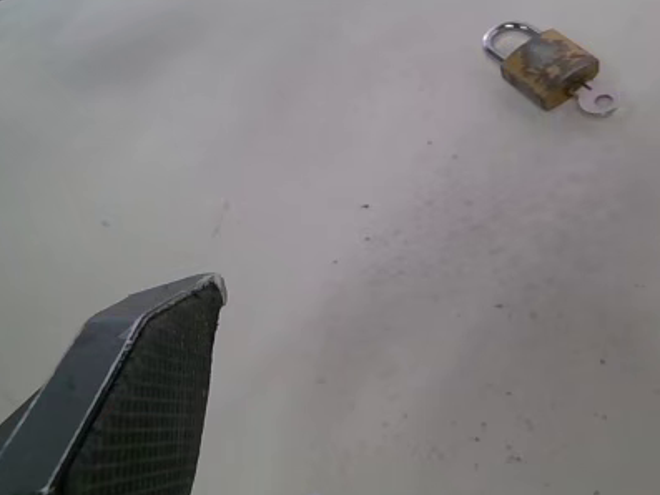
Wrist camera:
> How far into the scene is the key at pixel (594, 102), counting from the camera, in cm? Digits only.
19.3
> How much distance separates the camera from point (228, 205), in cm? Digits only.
23.0
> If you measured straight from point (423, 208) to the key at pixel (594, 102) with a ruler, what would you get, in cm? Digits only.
6.2
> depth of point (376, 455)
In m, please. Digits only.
0.161
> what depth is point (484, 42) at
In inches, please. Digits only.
8.8
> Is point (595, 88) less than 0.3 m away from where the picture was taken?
Yes
